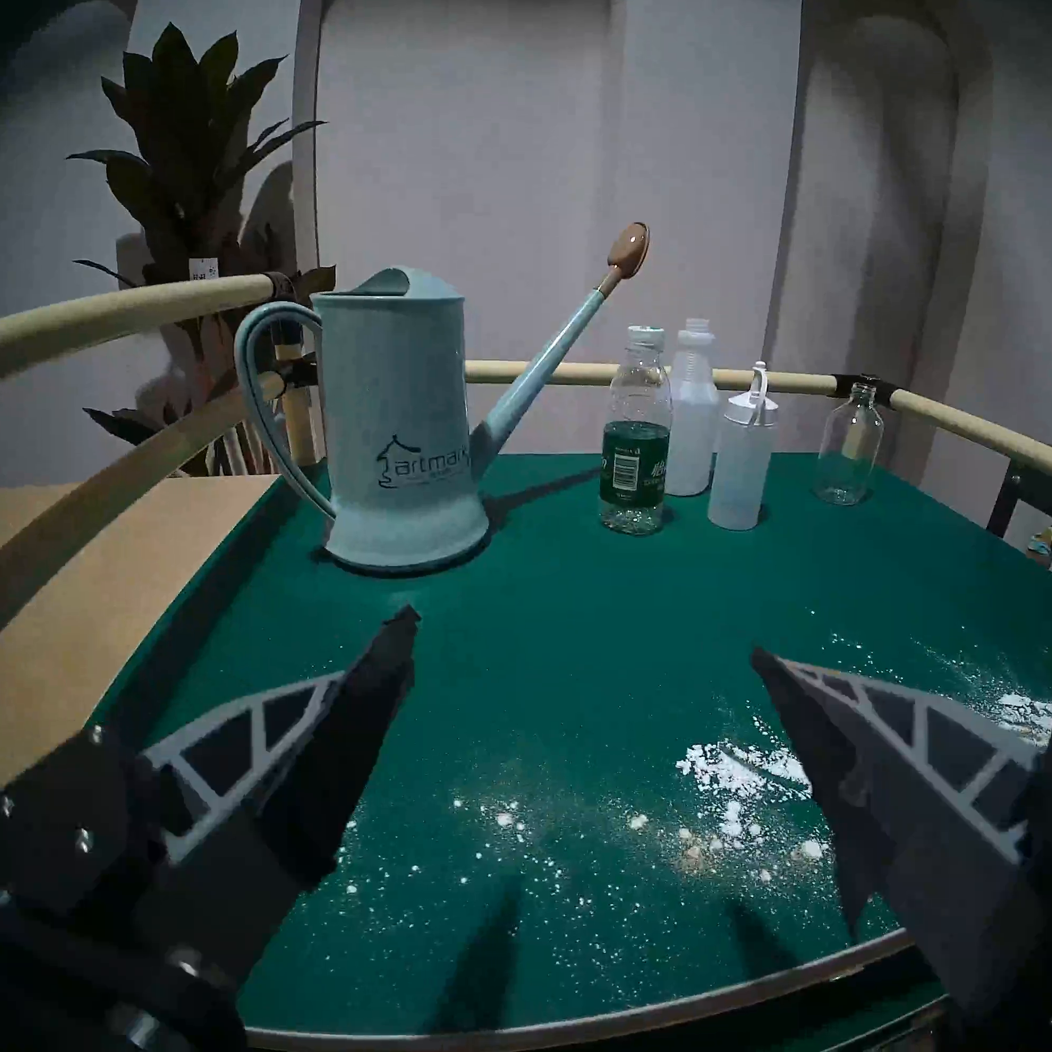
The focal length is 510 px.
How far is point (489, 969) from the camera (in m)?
0.17
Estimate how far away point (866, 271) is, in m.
1.70
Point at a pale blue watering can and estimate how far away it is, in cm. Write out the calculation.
Position in the image: (404, 458)
Opposite edges: (438, 279), (485, 536)
Size in pixels = √((485 - 438)² + (536 - 279)²) = 261 px
Actual size ≈ 20.6 cm
Depth = focal length × actual size / size in pixels = 510 × 20.6 / 261 = 40.3 cm
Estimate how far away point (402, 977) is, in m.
0.16
